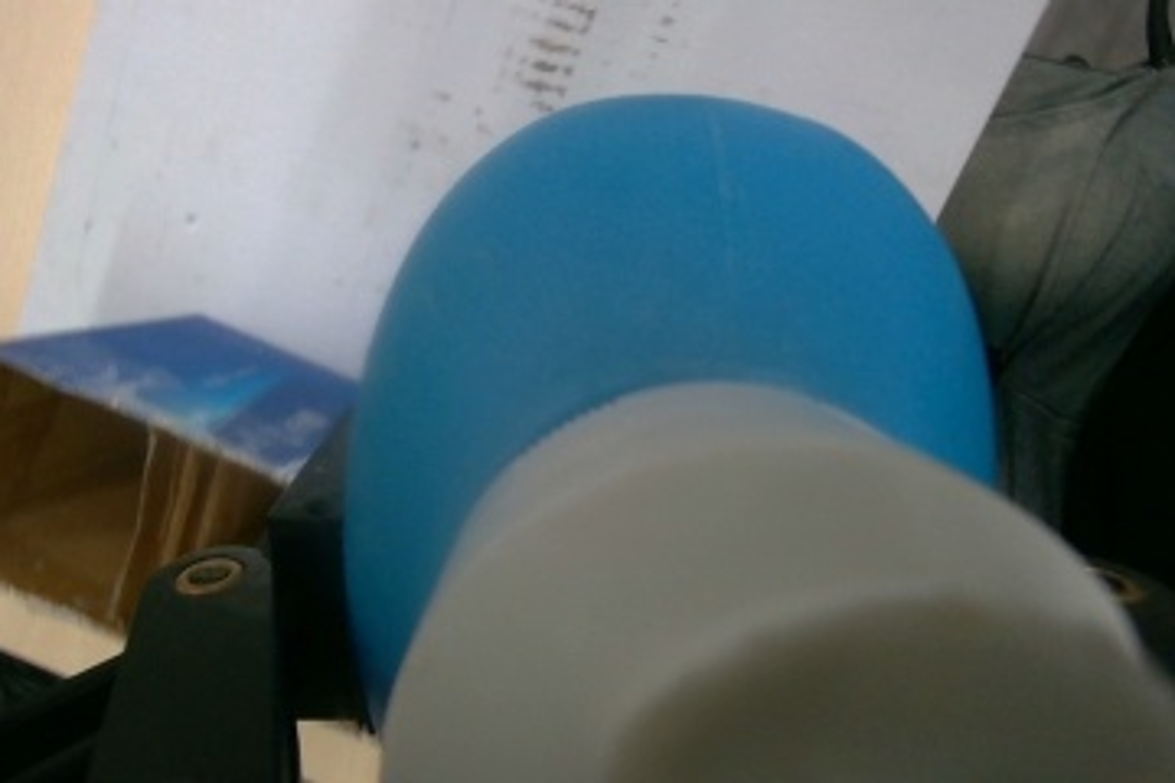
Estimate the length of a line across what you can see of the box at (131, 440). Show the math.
Actual size ≈ 16.7 cm
Edges: (58, 604), (186, 318)
Size in the image = √((186 − 58)² + (604 − 318)²) = 313 px
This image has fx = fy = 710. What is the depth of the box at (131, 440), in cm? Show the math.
Depth = focal length × actual size ÷ size in the image = 710 × 16.7 ÷ 313 = 37.9 cm
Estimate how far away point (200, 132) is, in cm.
42.8
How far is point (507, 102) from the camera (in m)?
0.408
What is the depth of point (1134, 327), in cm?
45.4
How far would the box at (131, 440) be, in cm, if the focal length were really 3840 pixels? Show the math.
Depth = focal length × actual size ÷ size in the image = 3840 × 16.7 ÷ 313 = 204.9 cm
